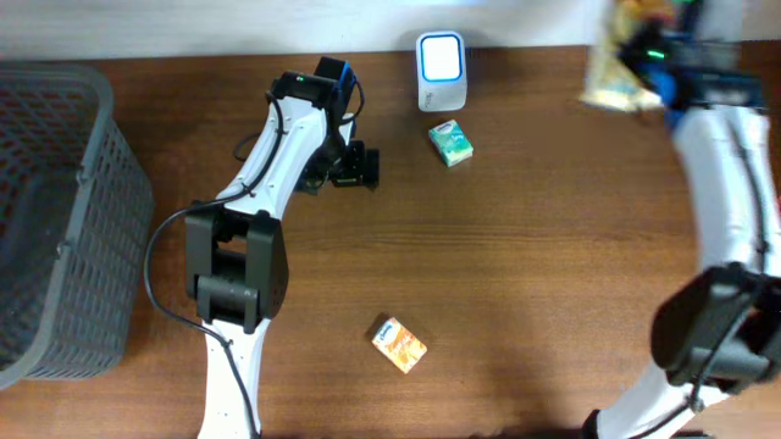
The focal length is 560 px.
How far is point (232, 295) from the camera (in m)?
0.574
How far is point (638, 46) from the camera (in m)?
0.712
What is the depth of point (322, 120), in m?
0.665
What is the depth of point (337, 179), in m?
0.836
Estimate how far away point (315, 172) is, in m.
0.841
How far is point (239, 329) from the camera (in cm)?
59.3
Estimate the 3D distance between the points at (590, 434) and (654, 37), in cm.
51.0
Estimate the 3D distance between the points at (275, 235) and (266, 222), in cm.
1.6
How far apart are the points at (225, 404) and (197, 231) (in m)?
0.218
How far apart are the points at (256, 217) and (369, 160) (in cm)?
34.1
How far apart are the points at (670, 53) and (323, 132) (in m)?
0.429
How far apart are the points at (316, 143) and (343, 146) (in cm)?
13.4
